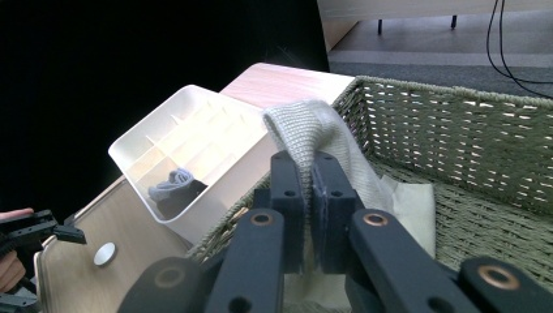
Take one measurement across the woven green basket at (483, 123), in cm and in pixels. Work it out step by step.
Real span ≈ 14.8 cm
Edge pixels: (436, 250), (457, 87)
Apparent span = √((457 − 436)² + (250 − 87)²) = 164 px
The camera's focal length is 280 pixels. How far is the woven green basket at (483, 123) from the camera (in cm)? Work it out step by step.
Distance from the camera = focal length × real span / apparent span = 280 × 14.8 / 164 = 25.3 cm
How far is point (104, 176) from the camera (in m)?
1.30
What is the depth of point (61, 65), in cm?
107.3
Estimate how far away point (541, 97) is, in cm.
107.6
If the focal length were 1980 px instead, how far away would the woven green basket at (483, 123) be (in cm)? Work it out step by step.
Distance from the camera = focal length × real span / apparent span = 1980 × 14.8 / 164 = 178.7 cm
